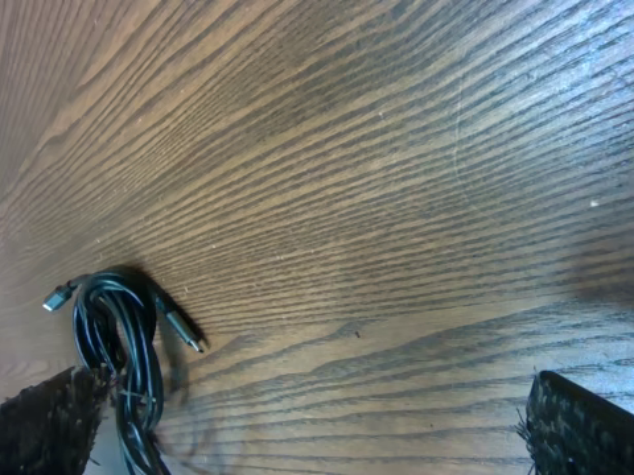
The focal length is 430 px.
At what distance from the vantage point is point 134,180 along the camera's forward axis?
238 millimetres

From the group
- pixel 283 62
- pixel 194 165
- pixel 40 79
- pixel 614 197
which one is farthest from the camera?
pixel 40 79

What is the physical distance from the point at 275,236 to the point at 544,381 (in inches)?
4.53

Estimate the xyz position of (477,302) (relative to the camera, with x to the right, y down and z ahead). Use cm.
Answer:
(4.9, 2.0, 13.1)

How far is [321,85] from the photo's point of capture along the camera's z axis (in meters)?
0.144

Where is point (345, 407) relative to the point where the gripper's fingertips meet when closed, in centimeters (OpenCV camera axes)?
(1.1, 3.7, 8.6)

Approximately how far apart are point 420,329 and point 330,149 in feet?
0.227

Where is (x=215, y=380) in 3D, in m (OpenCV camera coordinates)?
(-0.057, 0.081, 0.242)

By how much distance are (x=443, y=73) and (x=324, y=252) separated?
0.076 m

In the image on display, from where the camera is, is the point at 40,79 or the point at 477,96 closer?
the point at 477,96

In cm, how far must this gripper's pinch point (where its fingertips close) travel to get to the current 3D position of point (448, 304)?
6.1

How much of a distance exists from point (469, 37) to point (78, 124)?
0.789 ft

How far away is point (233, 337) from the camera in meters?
0.219

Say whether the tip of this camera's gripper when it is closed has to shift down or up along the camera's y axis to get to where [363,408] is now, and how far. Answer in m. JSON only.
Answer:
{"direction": "down", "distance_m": 0.035}

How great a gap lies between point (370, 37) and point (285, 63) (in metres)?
0.035

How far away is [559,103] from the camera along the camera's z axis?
10.3cm

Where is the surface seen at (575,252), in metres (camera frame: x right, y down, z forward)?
(0.067, 0.004, 0.110)

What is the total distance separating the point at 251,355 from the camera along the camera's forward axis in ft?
0.701

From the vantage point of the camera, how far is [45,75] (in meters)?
0.272

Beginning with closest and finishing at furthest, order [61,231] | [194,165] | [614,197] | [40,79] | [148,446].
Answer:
1. [614,197]
2. [194,165]
3. [148,446]
4. [40,79]
5. [61,231]

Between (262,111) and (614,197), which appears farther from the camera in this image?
(262,111)

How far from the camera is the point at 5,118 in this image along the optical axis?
337 millimetres

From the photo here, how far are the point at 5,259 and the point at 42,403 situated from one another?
46.8cm

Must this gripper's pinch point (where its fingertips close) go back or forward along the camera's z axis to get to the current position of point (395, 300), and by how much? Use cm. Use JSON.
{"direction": "forward", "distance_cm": 5.5}

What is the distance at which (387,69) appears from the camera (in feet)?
0.420

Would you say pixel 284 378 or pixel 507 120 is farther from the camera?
pixel 284 378

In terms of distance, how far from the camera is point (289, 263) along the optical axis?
178 millimetres
